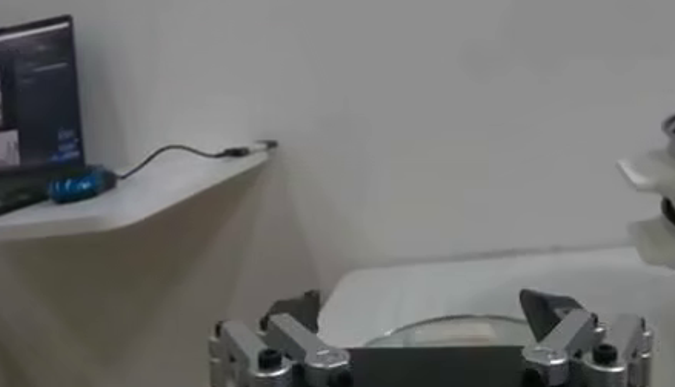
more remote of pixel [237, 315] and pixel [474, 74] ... Pixel [237, 315].
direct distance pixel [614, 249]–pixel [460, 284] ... 9 inches.
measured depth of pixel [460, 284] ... 27 inches.
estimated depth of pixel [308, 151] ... 31 inches.
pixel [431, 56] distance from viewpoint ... 28 inches.
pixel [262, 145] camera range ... 31 inches.
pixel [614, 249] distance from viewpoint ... 27 inches.
